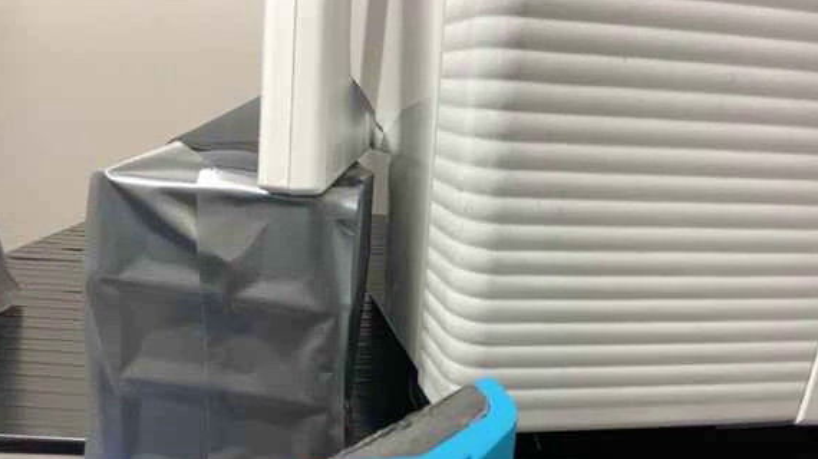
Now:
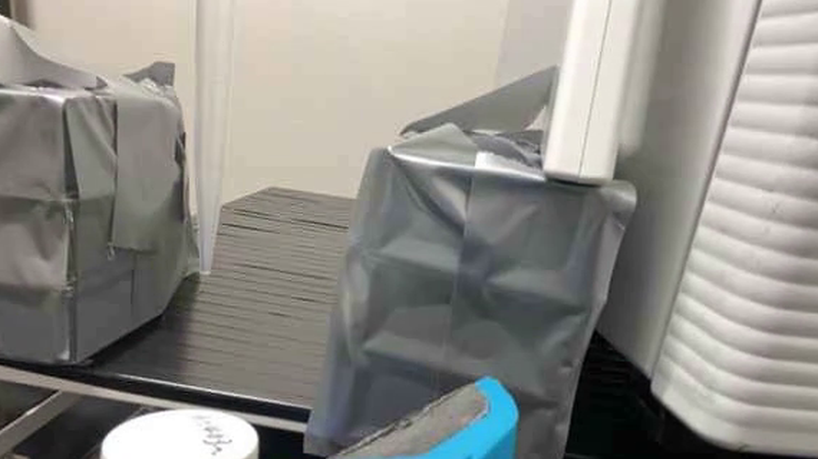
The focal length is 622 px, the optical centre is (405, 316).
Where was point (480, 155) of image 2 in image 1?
[203, 172]
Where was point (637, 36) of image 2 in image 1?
[331, 48]
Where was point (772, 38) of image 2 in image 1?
[451, 43]
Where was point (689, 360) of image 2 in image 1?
[433, 353]
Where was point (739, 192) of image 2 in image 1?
[446, 192]
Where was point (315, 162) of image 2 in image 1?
hidden
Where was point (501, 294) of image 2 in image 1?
[250, 308]
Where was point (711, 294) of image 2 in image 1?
[439, 289]
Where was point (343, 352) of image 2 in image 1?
[104, 382]
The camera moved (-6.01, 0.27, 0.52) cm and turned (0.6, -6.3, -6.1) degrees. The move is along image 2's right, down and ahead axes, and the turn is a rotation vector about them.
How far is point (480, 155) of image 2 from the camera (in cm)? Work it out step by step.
Same point in image 1: (203, 172)
Lens distortion: small
With the camera's turn undone = (203, 172) rotated by (-0.6, 6.3, 6.1) degrees = (292, 166)
Shift in x = 292 - 480 = -188 px
Pixels from centre = 292 - 405 = -113 px
Depth = (focal length * move right - pixels from centre * move ahead) / shift = (622 * (-6.01) - (-113) * 0.52) / (-188) = (-3738.22 - (-58.76)) / (-188) = -3679.46 / (-188) = 19.6 cm
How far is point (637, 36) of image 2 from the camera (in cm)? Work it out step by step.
Same point in image 1: (331, 48)
Lens distortion: small
With the camera's turn undone = (331, 48) rotated by (-0.6, 6.3, 6.1) degrees = (428, 54)
Shift in x = 428 - 637 = -209 px
Pixels from centre = 428 - 405 = 23 px
Depth = (focal length * move right - pixels from centre * move ahead) / shift = (622 * (-6.01) - 23 * 0.52) / (-209) = (-3738.22 - 11.96) / (-209) = -3750.18 / (-209) = 17.9 cm
